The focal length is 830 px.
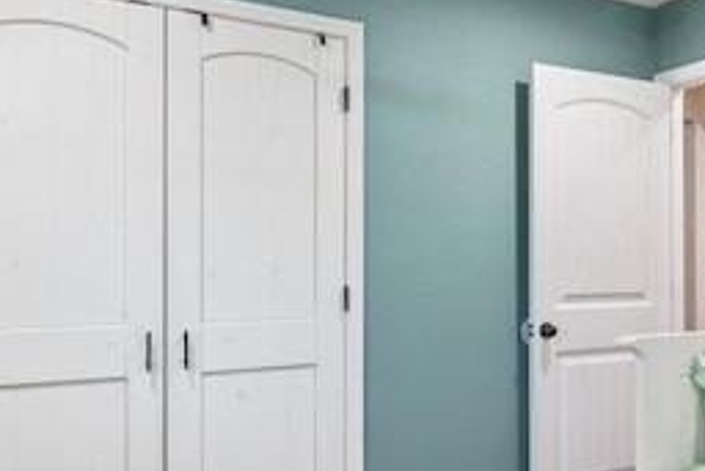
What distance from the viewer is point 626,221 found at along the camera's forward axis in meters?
3.61

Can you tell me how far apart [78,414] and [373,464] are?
105 centimetres

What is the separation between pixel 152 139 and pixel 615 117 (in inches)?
76.8

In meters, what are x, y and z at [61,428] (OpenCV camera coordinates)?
(-0.87, 0.61, 2.80)

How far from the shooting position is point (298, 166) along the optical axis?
3.14 metres

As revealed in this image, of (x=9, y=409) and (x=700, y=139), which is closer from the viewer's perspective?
(x=9, y=409)

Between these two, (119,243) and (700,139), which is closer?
(119,243)

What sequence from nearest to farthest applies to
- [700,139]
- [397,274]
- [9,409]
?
[9,409] → [397,274] → [700,139]

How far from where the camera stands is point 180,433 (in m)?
2.94

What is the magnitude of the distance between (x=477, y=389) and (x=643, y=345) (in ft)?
4.40

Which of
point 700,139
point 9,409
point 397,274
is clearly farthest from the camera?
point 700,139

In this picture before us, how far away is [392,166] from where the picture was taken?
10.8 feet

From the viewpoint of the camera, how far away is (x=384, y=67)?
3.32 meters

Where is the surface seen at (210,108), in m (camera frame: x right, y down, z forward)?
(-0.46, -0.43, 3.03)

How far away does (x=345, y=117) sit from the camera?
322 centimetres

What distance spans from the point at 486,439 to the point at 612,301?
838 millimetres

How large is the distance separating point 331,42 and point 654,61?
5.52 feet

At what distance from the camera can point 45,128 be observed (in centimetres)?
282

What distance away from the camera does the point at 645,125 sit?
3.69 metres

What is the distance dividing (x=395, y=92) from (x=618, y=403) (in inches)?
66.2

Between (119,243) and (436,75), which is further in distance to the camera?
(436,75)

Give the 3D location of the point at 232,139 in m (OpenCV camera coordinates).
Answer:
(-0.39, -0.33, 3.05)

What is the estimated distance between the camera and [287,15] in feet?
10.3
